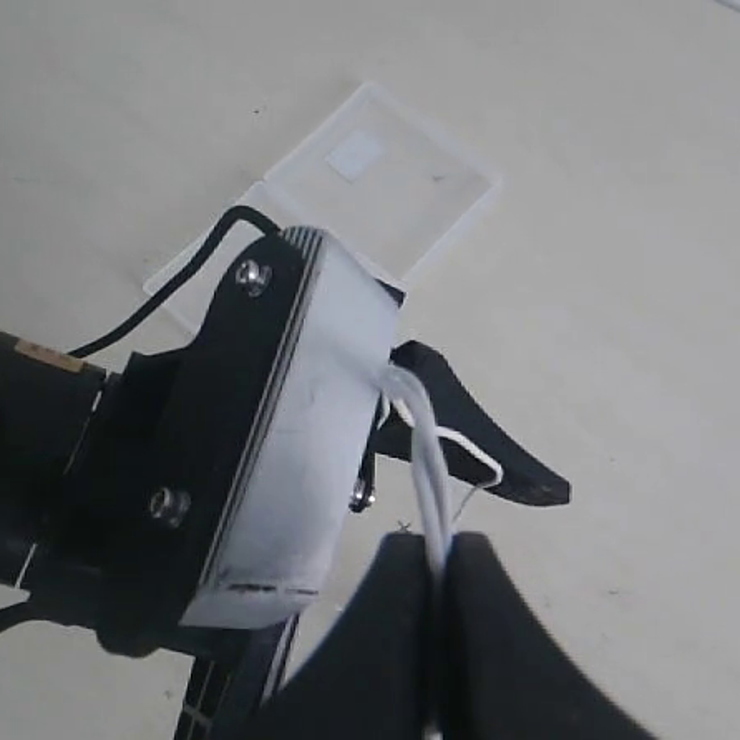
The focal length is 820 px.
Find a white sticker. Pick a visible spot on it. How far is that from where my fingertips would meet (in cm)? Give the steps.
Where the fingertips would meet: at (427, 583), depth ≈ 12.0 cm
White sticker: at (359, 150), depth ≈ 53.0 cm
Ahead = object depth - fingertip depth = 53.0 - 12.0 = 41.0 cm
Right of the fingertips ≈ -4.6 cm
Down from the fingertips ≈ -17.2 cm
Distance = √(ahead² + right² + down²) = √(41.0² + (-4.6)² + (-17.2)²) = 44.7 cm
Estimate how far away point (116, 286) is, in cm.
50.6
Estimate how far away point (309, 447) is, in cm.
15.6
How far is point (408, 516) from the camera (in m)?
0.439
